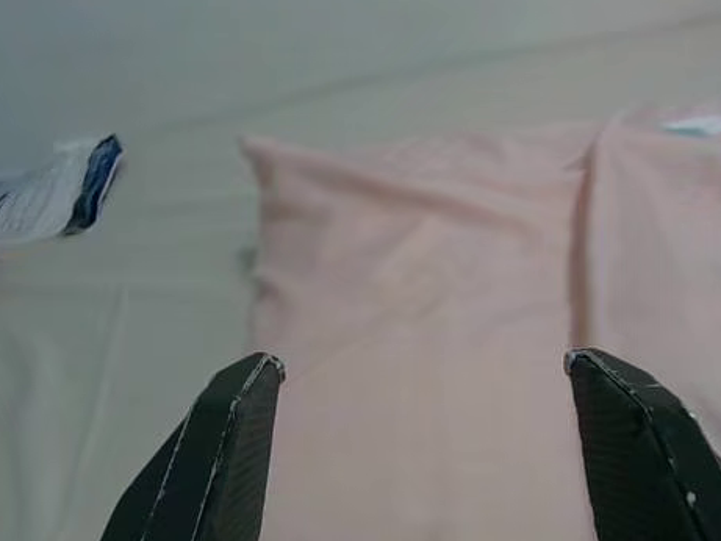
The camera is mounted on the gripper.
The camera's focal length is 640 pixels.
Operator: What's the camera depth reading for the point at column 509, row 501 (cm)?
Robot: 20.9
Operator: Depth of the point at column 269, row 158 minus depth of the point at column 540, row 189 (cm)?
Robot: 10.4
Operator: Any idea how far the point at column 202, row 125 is from the point at column 177, row 102 (cm)?
Robot: 4.5
Operator: i need the depth for the point at column 529, row 254
(in cm)
Robot: 28.1
Operator: Which is at less depth: the point at column 177, row 102 or the point at column 495, row 255?
Robot: point at column 495, row 255
